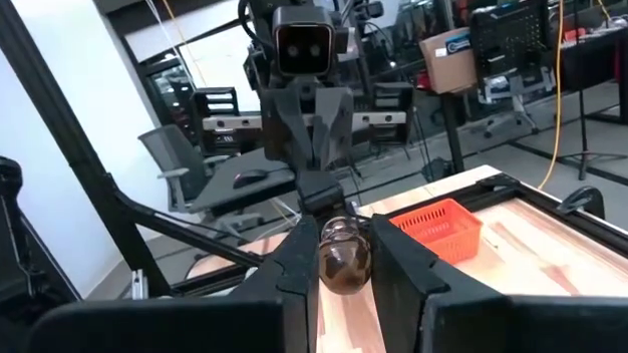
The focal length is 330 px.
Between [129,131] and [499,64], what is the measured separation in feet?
10.432

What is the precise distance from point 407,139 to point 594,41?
2.546 meters

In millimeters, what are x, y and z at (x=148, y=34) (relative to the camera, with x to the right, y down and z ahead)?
(-1626, -1399, 3199)

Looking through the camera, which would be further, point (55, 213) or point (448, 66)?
point (55, 213)

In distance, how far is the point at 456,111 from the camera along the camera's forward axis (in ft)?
11.595

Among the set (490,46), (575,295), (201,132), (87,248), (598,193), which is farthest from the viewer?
(87,248)

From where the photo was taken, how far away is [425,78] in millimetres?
2521

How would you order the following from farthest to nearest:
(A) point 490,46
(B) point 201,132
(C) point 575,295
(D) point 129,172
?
(D) point 129,172
(A) point 490,46
(C) point 575,295
(B) point 201,132

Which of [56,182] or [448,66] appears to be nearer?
[448,66]

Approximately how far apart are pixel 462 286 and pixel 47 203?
322.8 cm

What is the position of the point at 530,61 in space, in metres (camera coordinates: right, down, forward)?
(1.360, -0.723, 2.004)

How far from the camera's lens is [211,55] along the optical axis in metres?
2.952

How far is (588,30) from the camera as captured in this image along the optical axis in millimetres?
2133

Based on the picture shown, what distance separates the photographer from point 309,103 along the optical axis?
0.271 m

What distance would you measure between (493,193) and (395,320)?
64.9cm

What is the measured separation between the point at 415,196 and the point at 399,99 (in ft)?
1.700

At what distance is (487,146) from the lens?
118.03 inches

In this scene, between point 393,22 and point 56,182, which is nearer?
point 56,182

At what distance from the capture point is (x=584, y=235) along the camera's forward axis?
0.469 m

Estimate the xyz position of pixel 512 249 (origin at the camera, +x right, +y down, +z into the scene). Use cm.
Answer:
(30.6, 11.2, 49.5)

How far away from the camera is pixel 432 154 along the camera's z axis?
3144 millimetres

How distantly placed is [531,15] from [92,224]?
12.016ft

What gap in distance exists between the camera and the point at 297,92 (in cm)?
26.2
